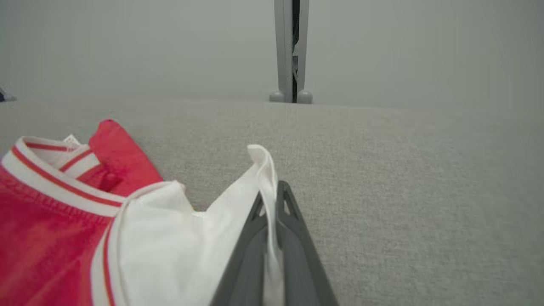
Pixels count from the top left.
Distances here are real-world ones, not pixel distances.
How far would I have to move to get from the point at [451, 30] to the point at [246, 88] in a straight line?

451 millimetres

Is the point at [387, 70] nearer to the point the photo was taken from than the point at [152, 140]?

No

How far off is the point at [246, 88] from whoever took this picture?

553 millimetres

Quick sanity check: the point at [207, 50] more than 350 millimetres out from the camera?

Yes

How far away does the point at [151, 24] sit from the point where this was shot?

471 millimetres

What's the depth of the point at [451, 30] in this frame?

388 millimetres

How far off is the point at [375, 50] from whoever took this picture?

445 millimetres

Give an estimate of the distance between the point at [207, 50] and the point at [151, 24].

136 millimetres

